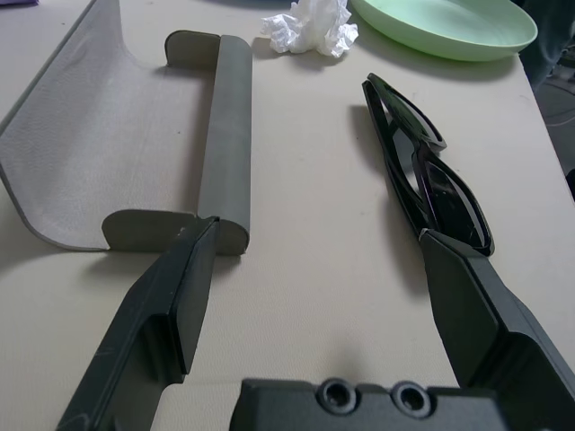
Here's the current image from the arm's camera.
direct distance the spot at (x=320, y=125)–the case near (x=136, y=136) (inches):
4.6
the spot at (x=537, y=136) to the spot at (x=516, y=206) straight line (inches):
3.7
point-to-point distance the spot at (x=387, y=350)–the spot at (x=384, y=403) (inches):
4.1
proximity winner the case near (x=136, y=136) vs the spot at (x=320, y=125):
case near (x=136, y=136)
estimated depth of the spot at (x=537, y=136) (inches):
10.8
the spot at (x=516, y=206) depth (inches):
8.7
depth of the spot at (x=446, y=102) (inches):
11.2
